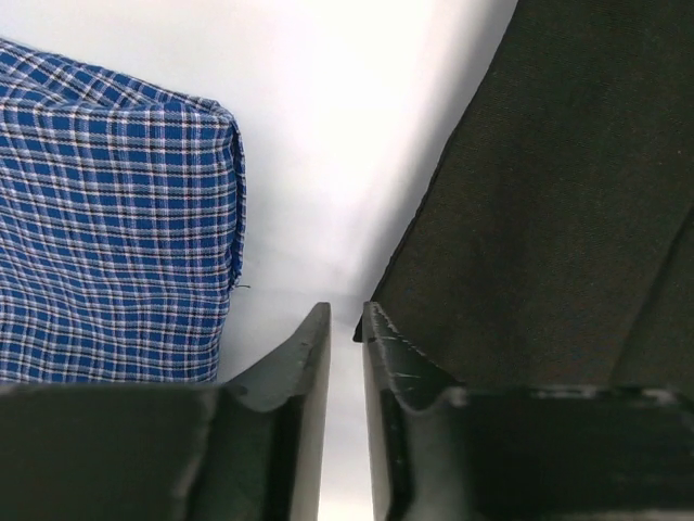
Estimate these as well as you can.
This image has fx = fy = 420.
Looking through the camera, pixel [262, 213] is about 6 inches away.
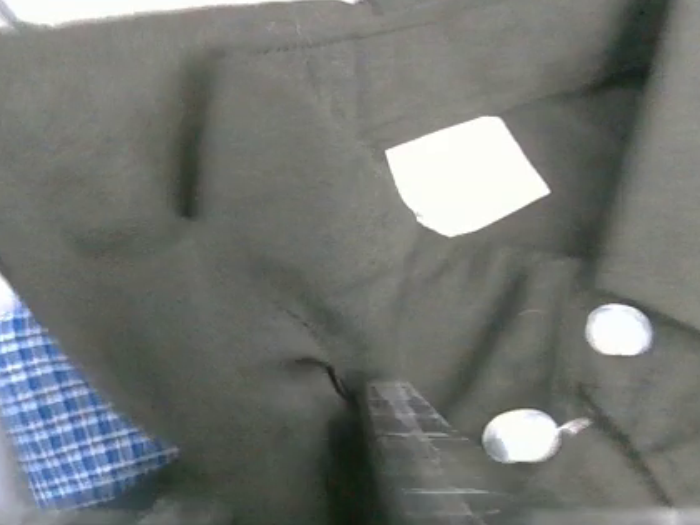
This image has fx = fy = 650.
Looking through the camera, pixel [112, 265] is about 6 inches away.
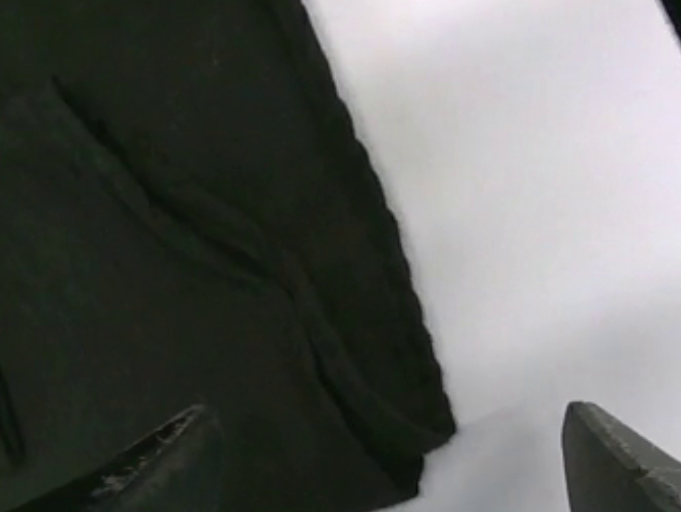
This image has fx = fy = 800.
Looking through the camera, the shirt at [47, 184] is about 7 inches away.
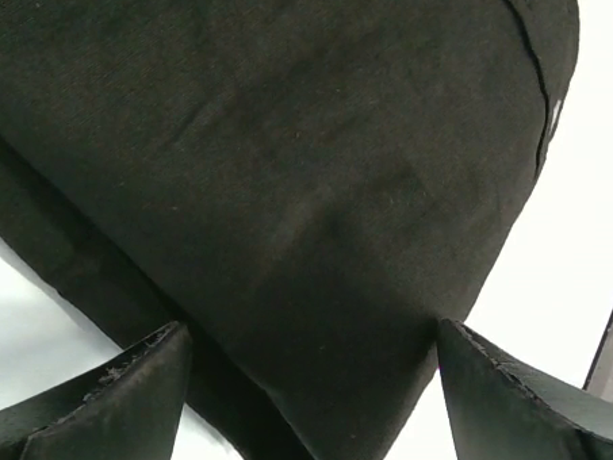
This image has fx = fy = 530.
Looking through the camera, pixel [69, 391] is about 4 inches away.
